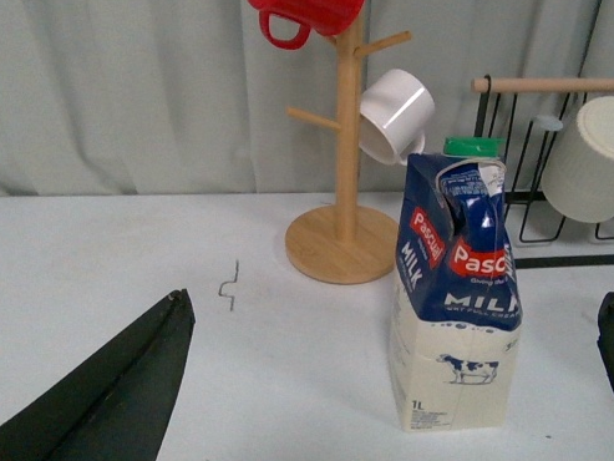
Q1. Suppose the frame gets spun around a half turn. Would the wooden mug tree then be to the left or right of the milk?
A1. right

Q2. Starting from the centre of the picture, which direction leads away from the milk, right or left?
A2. left

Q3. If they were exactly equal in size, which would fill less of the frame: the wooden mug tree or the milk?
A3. the wooden mug tree

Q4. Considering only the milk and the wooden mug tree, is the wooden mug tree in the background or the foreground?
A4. the background

